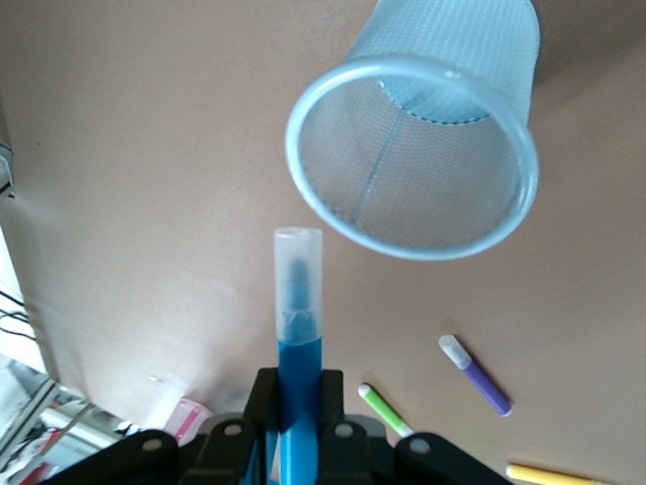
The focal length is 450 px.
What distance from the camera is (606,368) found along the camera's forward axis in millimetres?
364

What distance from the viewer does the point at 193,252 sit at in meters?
0.469

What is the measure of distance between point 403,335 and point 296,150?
0.312 meters

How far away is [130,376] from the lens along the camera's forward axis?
1.020 metres

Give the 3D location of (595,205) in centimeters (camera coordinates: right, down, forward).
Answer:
(15.6, -2.1, 25.4)

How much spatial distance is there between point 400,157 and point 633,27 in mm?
110

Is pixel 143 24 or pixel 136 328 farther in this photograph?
pixel 136 328

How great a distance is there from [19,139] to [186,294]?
0.238 metres

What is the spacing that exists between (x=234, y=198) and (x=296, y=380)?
25.0cm

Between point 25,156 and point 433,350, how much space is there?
17.55 inches

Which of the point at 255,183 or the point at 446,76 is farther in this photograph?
the point at 255,183

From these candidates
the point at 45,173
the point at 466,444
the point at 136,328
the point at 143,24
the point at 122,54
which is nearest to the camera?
the point at 143,24

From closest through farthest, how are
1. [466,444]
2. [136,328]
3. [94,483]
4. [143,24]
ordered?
1. [94,483]
2. [143,24]
3. [466,444]
4. [136,328]

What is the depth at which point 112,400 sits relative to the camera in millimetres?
1353

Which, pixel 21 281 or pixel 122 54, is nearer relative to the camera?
pixel 122 54

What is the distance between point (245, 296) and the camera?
504 millimetres

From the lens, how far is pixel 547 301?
331 mm

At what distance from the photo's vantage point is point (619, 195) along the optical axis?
24.3cm

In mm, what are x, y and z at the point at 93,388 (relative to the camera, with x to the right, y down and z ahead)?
(-658, 417, 1312)

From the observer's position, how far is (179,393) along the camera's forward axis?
0.970 m

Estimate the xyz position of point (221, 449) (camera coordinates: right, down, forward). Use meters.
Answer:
(-0.025, 0.051, 0.112)

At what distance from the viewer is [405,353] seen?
46.7 cm

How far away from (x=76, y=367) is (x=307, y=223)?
3.488 feet
